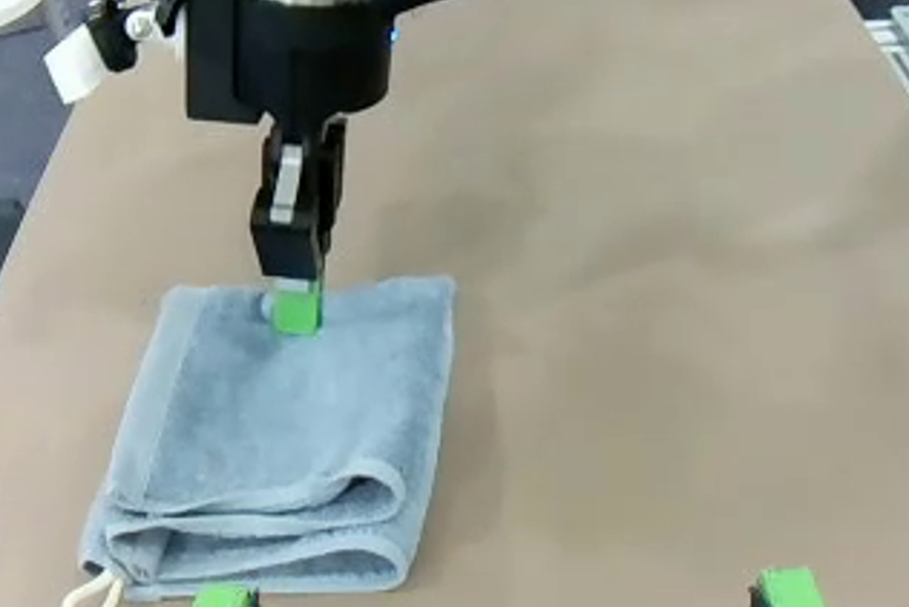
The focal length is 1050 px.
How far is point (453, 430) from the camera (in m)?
0.49
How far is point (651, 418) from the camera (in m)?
0.48
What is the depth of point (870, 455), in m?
0.46
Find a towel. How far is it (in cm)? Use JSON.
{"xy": [274, 458], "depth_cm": 48.0}
